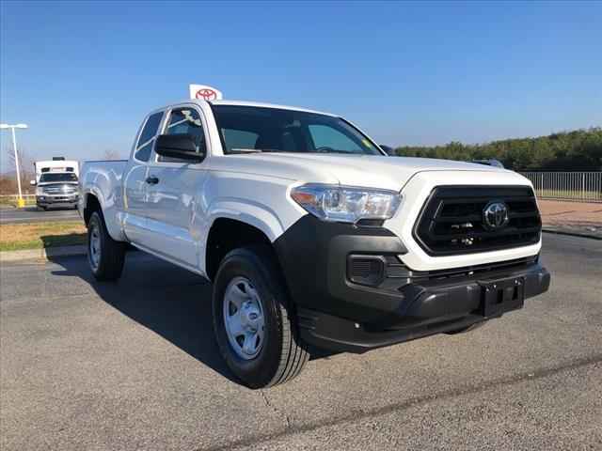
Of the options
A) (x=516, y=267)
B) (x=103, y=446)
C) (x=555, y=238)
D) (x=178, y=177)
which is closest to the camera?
(x=103, y=446)

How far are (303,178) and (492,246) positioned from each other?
1236 millimetres

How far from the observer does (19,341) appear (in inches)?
172

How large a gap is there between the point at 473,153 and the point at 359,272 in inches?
1580

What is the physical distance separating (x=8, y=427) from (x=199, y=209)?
181cm

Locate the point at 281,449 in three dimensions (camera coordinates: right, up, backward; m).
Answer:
(-0.10, -1.15, -2.60)

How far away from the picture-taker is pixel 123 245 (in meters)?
6.33

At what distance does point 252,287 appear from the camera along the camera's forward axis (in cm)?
334

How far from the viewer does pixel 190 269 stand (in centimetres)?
425

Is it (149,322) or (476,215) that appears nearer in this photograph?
(476,215)

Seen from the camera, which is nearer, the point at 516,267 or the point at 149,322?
the point at 516,267

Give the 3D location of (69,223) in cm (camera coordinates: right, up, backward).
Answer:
(-660, 7, -1447)

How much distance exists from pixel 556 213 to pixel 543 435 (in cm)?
1534

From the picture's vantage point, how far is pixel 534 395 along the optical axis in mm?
3154

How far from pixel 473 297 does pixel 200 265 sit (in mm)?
2065

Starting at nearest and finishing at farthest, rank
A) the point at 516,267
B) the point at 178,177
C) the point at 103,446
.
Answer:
the point at 103,446, the point at 516,267, the point at 178,177

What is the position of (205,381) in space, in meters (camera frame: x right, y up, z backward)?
(-0.65, -1.06, -3.47)

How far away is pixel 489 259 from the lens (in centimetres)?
307

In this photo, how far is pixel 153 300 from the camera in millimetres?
5695

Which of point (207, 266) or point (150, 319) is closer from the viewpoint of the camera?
point (207, 266)

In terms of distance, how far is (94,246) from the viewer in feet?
22.2

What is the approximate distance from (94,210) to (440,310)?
18.0 feet

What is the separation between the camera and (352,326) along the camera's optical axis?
9.29 feet
